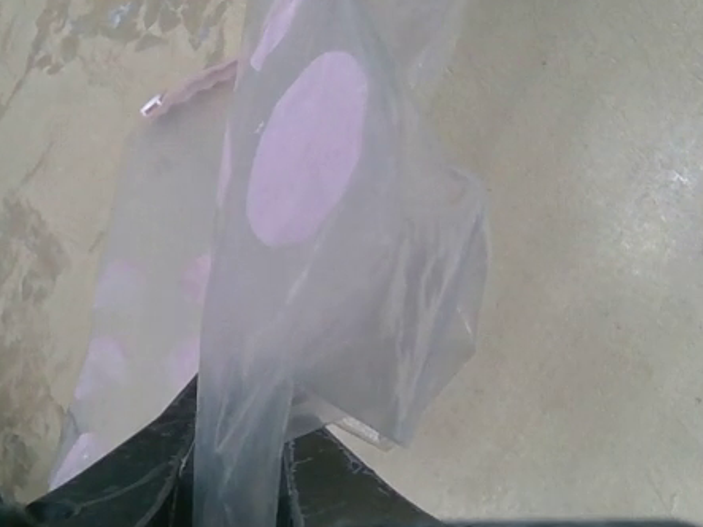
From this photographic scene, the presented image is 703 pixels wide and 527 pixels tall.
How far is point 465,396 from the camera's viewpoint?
12.46 inches

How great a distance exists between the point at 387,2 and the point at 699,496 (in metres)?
0.256

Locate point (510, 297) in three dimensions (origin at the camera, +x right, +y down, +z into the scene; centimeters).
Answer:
(6.9, 1.5, 31.1)

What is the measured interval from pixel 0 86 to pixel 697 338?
456 mm

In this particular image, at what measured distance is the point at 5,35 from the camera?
468mm

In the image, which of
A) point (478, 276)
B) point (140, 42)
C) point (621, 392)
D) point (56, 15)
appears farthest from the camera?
point (56, 15)

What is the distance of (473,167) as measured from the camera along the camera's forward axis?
32.2 centimetres

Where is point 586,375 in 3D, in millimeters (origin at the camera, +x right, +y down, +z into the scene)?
(97, 47, 296)

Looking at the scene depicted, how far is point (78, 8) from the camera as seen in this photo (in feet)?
1.437

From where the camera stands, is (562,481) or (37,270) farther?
(37,270)

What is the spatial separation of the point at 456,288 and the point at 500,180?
53 millimetres

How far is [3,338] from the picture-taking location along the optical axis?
447 mm

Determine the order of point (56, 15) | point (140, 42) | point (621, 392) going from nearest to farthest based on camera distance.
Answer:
point (621, 392)
point (140, 42)
point (56, 15)

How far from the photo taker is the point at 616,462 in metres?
0.290

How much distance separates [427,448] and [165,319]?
0.167m

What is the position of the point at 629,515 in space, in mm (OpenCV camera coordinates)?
(111, 101, 286)

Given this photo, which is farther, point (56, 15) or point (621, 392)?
point (56, 15)

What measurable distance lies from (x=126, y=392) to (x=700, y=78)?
1.090 ft

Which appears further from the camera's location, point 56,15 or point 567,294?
point 56,15

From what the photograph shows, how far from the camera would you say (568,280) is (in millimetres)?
302

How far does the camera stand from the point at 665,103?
0.953 ft

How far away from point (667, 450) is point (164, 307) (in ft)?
0.860

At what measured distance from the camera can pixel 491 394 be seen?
1.022ft
